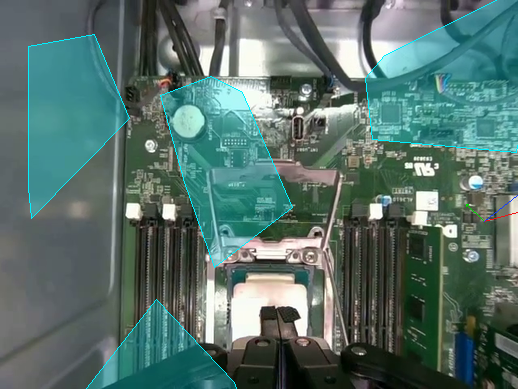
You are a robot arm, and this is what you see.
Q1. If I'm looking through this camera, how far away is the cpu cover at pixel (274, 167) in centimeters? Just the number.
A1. 14.0

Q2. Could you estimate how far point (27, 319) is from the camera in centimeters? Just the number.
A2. 12.1

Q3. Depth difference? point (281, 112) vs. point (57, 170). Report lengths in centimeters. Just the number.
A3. 6.0

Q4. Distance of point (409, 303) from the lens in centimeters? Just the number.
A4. 17.8

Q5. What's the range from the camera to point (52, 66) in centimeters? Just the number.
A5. 13.2

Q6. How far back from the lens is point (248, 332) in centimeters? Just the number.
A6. 18.3

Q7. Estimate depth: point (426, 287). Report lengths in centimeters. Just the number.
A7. 16.6

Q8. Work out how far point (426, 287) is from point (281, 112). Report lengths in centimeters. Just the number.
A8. 12.7

